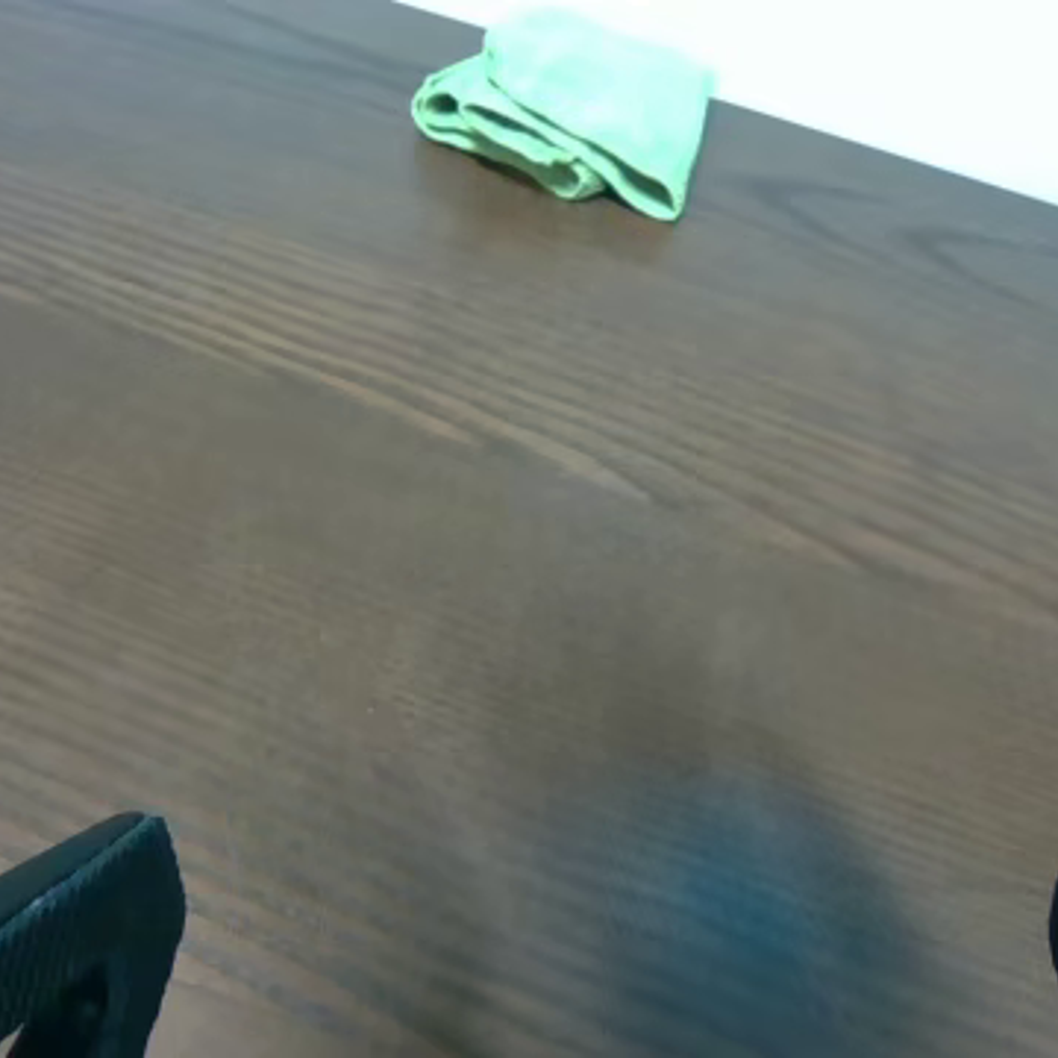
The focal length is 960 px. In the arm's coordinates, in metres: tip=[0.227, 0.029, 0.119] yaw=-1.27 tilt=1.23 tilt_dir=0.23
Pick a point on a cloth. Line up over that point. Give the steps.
Cloth: pixel (574, 104)
Spot straight below the gripper: below the image
Offset right in the image ≈ -0.001 m
Offset up in the image ≈ 0.402 m
Image right, in the arm's axes = (cos(yaw), sin(yaw)) = (cos(-1.27), sin(-1.27)) = (0.296, -0.955)
Image up, in the arm's axes = (-sin(yaw), cos(yaw)) = (0.955, 0.296)
Move = offset right × image right + offset up × image up = -0.001 × (0.296, -0.955) + 0.402 × (0.955, 0.296) = (0.384, 0.120) m
Target = tip + move = (0.227, 0.029) + (0.384, 0.120) = (0.611, 0.149) m
Distance to move = √(0.384² + 0.120²) = 0.402 m
Lined up to begin with (within 0.02 m)? 0.402 ≥ 0.02, so no
